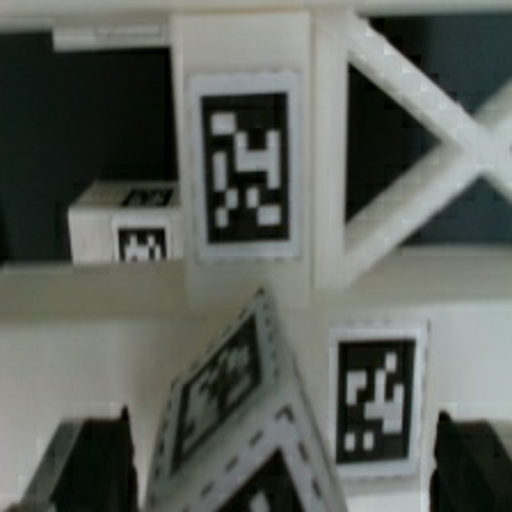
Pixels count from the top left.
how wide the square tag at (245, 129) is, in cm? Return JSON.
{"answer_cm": 2.4}
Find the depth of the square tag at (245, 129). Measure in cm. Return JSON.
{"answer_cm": 8.3}
